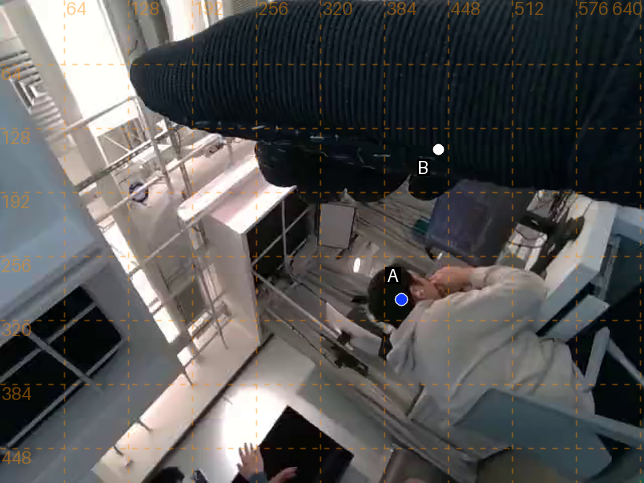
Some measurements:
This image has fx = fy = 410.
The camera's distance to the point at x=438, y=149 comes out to 0.07 m.
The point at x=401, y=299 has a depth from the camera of 1.32 m.
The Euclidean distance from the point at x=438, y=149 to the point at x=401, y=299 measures 1.30 m.
